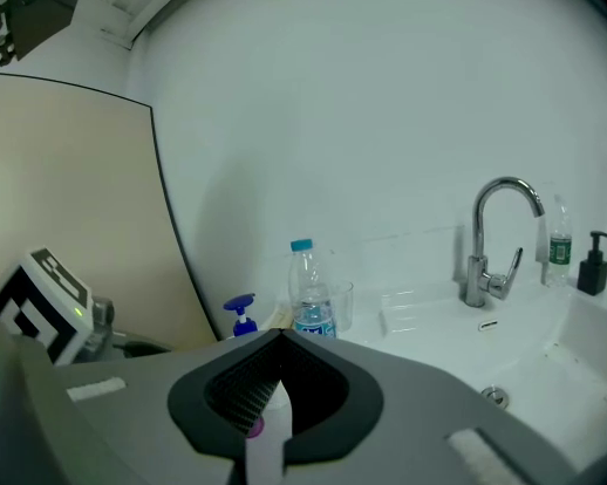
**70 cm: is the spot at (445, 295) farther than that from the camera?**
no

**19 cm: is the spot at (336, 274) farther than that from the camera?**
yes

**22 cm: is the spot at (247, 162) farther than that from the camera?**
yes

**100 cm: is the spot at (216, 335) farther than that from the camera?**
no

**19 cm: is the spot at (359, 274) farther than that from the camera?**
yes

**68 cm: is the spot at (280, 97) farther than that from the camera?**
no

